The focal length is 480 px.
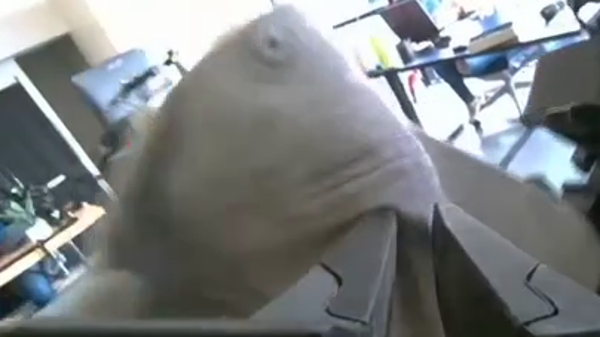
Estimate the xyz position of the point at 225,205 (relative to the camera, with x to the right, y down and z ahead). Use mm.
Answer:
(-18, 9, 122)

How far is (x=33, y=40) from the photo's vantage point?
3822 millimetres

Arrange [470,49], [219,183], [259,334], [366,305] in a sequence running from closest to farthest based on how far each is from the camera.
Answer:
[259,334], [366,305], [219,183], [470,49]

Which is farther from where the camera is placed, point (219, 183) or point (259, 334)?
point (219, 183)

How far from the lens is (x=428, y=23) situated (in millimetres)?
2615

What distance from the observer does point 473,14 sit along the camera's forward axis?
2591 millimetres

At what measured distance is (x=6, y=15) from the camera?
374.5 cm

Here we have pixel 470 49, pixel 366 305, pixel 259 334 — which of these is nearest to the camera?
pixel 259 334

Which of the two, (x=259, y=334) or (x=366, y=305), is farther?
(x=366, y=305)

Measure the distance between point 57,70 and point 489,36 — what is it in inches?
127.42

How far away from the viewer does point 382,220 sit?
9.3 cm

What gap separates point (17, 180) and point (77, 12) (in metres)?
1.327

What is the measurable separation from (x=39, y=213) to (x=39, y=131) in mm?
707

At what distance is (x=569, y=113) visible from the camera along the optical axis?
0.639ft

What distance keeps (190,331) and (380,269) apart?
0.041m

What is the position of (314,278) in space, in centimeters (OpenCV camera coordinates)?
(0.2, 1.6, 7.0)

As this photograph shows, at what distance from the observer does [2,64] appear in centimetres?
373.6

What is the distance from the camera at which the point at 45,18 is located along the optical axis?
3.838 meters

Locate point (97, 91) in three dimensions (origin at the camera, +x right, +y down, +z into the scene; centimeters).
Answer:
(-113.7, -44.5, 290.4)

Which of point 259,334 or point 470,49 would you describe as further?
point 470,49

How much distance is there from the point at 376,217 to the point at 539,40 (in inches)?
77.00

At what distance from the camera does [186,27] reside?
4164 mm

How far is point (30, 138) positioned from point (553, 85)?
13.233 feet
